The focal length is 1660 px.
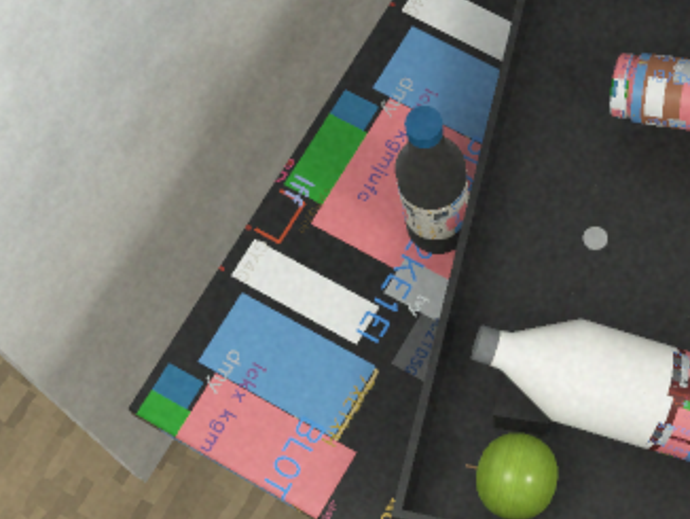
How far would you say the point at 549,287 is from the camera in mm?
1500

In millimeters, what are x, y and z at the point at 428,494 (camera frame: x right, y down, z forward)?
(73, 205, 1450)

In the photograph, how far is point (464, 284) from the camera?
4.925ft

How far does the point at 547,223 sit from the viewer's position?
4.987 ft

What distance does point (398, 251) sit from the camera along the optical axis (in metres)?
1.53

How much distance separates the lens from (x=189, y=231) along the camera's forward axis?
183.2 cm

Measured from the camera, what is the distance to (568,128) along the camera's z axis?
5.080ft

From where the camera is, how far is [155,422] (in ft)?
4.92

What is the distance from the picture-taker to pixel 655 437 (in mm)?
1348

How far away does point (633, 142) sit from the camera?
153.7 centimetres
